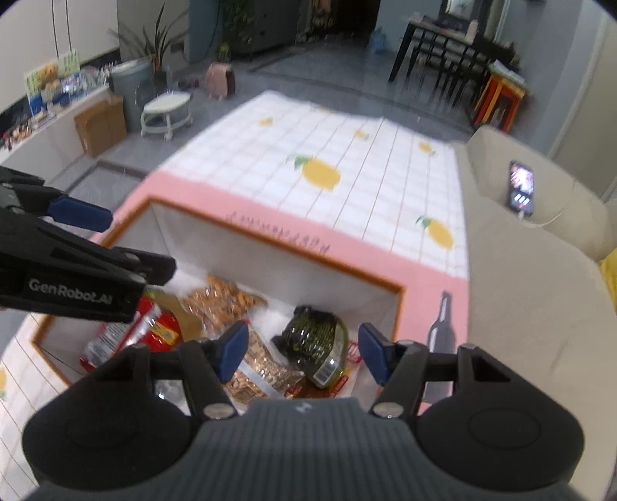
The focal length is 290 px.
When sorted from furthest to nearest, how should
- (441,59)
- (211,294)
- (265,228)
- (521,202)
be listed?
1. (441,59)
2. (521,202)
3. (265,228)
4. (211,294)

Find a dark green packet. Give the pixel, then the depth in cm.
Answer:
(314, 337), 29.4 cm

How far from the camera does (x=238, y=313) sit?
31.0cm

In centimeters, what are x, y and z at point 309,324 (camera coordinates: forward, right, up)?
(30.0, 0.4, -6.8)

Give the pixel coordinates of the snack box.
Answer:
(316, 258)

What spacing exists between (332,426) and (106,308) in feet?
0.322

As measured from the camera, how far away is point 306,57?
2653mm

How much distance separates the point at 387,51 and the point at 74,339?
4790mm

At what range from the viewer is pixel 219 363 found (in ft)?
0.297

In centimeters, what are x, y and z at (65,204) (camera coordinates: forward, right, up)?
(13.8, -15.8, 3.6)

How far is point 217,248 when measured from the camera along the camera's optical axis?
30.6cm

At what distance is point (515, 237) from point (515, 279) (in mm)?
135

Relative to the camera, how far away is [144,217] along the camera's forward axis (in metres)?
0.294

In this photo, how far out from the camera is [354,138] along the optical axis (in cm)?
63.6

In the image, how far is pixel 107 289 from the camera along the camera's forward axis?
9.4cm

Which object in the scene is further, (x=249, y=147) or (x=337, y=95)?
(x=337, y=95)

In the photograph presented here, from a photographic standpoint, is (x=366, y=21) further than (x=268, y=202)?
Yes

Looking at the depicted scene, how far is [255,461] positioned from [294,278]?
0.251 meters

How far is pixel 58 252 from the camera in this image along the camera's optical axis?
0.079 metres
